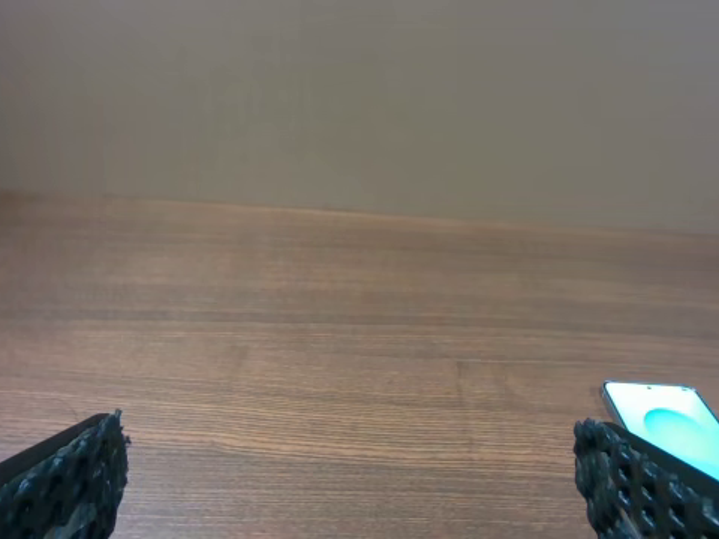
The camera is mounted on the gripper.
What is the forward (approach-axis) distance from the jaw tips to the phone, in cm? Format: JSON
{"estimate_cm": 19.0}
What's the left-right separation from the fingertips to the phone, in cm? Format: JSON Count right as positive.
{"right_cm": 21.2}
